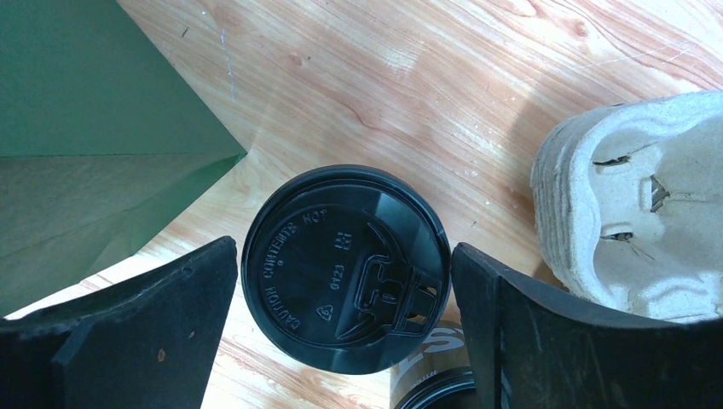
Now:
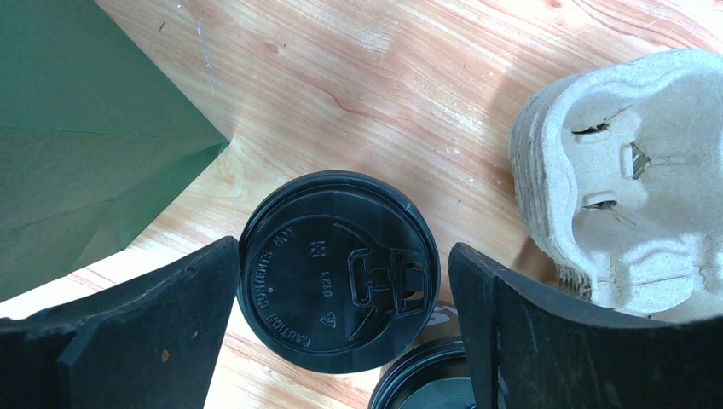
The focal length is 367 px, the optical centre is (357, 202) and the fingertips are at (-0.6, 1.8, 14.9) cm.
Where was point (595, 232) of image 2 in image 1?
[613, 264]
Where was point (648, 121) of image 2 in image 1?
[669, 156]
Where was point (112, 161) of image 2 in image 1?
[140, 177]
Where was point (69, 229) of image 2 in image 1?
[87, 239]
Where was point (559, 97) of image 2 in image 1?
[589, 132]
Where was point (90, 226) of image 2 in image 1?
[106, 235]
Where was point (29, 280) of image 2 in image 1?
[43, 289]
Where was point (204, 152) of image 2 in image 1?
[221, 162]
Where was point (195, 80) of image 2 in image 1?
[215, 88]
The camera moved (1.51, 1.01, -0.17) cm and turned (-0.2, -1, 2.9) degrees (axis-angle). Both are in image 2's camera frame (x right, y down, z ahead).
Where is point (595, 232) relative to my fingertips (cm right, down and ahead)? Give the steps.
In image 1: (613, 264)
Lens distortion: small
Without the rotation = (613, 264) rotated by (0.2, 1, -2.9) degrees = (625, 250)
Parallax in x = 625 - 595 = 30 px
Pixels from centre = 625 - 357 = 268 px
Depth = (focal length * move right - pixels from centre * move ahead) / parallax = (367 * 1.51 - 268 * (-0.17)) / 30 = (554.17 - (-45.56)) / 30 = 599.73 / 30 = 20.0 cm
Right of the camera = (x - centre x) * depth / focal length = (595 - 357) * 20.0 / 367 = 13.0 cm
Down from the camera = (y - centre y) * depth / focal length = (232 - 202) * 20.0 / 367 = 1.6 cm
Offset = (right, down, depth) - fingertips = (13.0, 1.6, 20.0) - (-0.6, 1.8, 14.9) = (13.6, -0.2, 5.1) cm
Between the fingers? no
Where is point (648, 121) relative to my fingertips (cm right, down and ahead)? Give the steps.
In image 1: (669, 156)
Lens distortion: small
Without the rotation = (669, 156) rotated by (0.2, 1, -2.9) degrees = (678, 138)
Parallax in x = 678 - 648 = 30 px
Pixels from centre = 678 - 357 = 321 px
Depth = (focal length * move right - pixels from centre * move ahead) / parallax = (367 * 1.51 - 321 * (-0.17)) / 30 = (554.17 - (-54.57)) / 30 = 608.74 / 30 = 20.3 cm
Right of the camera: about 16.3 cm
Down from the camera: about -4.5 cm
Offset = (right, down, depth) - fingertips = (16.3, -4.5, 20.3) - (-0.6, 1.8, 14.9) = (16.9, -6.3, 5.4) cm
Between the fingers? no
